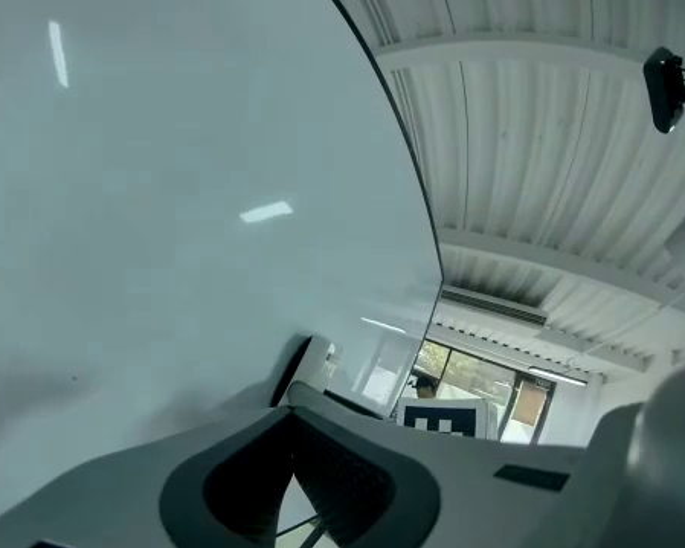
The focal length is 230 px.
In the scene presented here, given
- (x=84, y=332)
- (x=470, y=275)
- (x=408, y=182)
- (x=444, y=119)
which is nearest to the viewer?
(x=84, y=332)

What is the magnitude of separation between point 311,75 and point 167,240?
0.262 meters

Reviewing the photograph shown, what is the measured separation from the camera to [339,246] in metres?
0.328

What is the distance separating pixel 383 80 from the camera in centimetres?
37.9

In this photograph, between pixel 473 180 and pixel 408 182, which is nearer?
pixel 408 182

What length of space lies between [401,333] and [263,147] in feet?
1.843

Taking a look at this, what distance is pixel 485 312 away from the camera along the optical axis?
3.008 m

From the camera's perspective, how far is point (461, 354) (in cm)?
520.2

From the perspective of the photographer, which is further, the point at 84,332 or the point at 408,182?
the point at 408,182

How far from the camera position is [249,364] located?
0.227 m

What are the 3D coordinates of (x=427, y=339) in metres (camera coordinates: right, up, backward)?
(2.120, -1.570, -5.552)

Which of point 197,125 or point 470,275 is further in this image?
point 470,275

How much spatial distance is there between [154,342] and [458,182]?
2296 millimetres

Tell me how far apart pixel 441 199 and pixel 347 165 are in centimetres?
217.7

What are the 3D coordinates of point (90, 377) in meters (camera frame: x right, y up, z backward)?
(-0.183, -0.079, -0.099)

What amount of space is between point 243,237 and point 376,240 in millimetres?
263

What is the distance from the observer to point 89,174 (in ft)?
0.296

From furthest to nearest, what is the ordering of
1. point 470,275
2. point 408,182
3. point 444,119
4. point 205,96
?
point 470,275, point 444,119, point 408,182, point 205,96

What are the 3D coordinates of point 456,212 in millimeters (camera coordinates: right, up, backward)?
(1153, 606, -2260)

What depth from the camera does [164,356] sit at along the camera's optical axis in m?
0.149

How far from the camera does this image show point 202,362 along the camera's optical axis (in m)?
0.180

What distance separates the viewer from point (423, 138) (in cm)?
168.3

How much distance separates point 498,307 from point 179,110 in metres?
3.600
